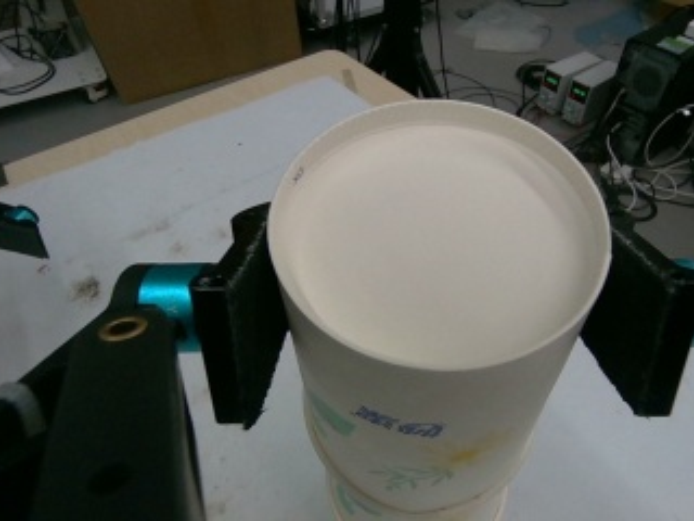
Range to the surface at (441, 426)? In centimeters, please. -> 7.8
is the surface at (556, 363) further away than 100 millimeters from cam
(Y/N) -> N
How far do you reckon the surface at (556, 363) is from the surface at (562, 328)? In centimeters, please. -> 1.0
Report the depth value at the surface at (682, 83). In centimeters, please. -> 122.5
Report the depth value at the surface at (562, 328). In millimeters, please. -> 69
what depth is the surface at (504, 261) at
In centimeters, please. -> 7.9
